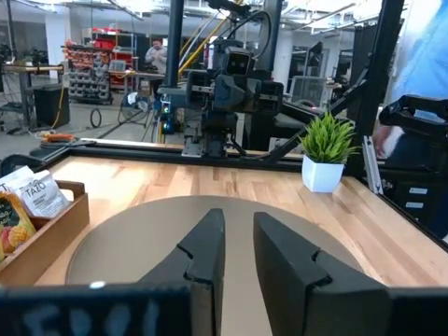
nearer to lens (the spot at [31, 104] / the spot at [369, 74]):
The spot at [369, 74]
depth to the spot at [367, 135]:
84.6 cm
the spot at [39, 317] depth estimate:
3.6 cm
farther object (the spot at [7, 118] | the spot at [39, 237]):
The spot at [7, 118]
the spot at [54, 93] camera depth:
346.6 cm
